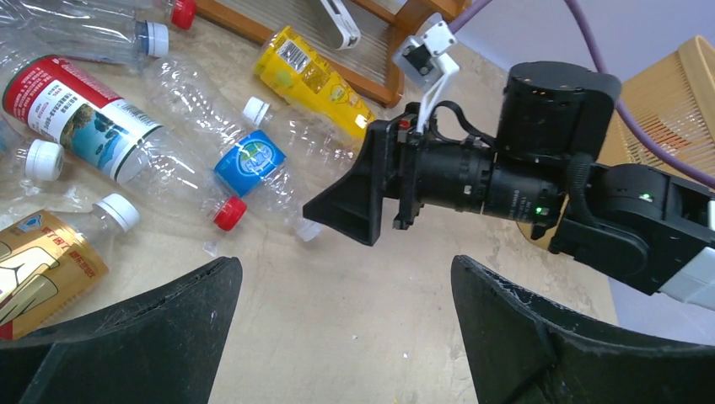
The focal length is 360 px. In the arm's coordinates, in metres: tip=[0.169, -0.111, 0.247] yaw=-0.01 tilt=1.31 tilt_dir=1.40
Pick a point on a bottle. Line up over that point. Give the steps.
Bottle: pixel (56, 246)
Going straight down, the gripper lands at: (217, 321)
Gap right in the image ≈ -0.123 m
Gap up in the image ≈ 0.034 m
Image right, in the arm's axes = (cos(yaw), sin(yaw)) = (cos(-0.01), sin(-0.01)) = (1.000, -0.010)
Image up, in the arm's axes = (-sin(yaw), cos(yaw)) = (0.010, 1.000)
Move = gap right × image right + gap up × image up = -0.123 × (1.000, -0.010) + 0.034 × (0.010, 1.000) = (-0.123, 0.035) m
Goal = tip + move = (0.169, -0.111) + (-0.123, 0.035) = (0.046, -0.076) m
Distance to move = √((-0.123)² + 0.035²) = 0.128 m
Lined up already (within 0.02 m)? 0.128 ≥ 0.02, so no
